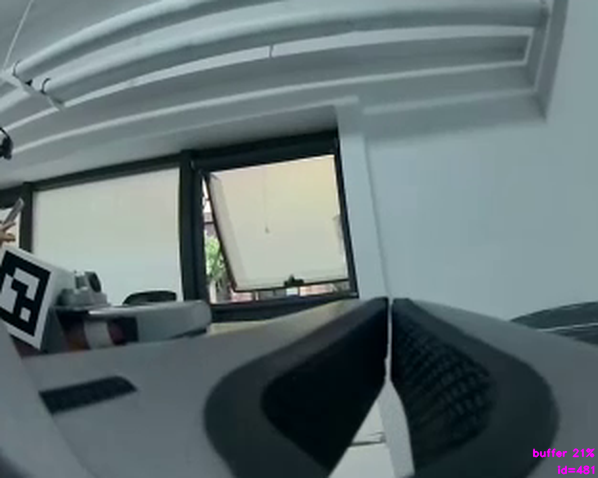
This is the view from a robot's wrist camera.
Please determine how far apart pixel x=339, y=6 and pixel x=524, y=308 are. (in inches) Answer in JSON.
{"result_in": 59.5}
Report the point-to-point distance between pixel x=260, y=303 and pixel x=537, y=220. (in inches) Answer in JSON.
{"result_in": 55.4}
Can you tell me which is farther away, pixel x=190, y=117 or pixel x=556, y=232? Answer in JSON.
{"result": "pixel x=190, y=117"}
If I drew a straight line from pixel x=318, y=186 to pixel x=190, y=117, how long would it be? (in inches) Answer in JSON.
{"result_in": 30.7}
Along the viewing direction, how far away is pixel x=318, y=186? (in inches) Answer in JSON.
{"result_in": 65.5}
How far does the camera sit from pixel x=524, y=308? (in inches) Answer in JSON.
{"result_in": 40.1}
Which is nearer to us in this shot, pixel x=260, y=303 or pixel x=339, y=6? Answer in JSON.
{"result": "pixel x=339, y=6"}
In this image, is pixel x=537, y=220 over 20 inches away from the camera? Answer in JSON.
{"result": true}
